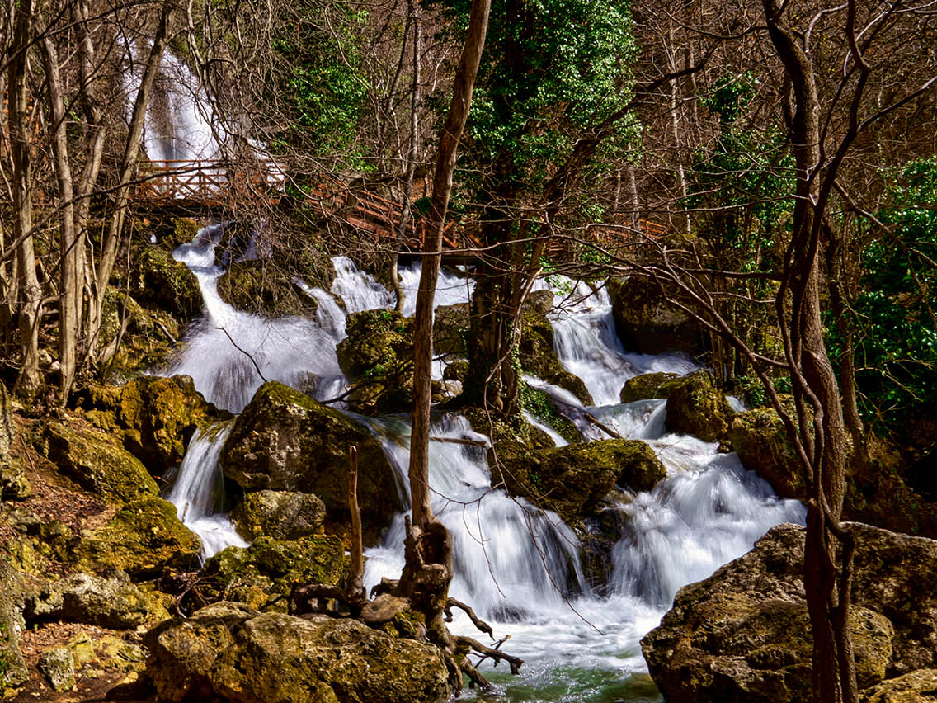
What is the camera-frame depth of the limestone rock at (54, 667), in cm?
561.3
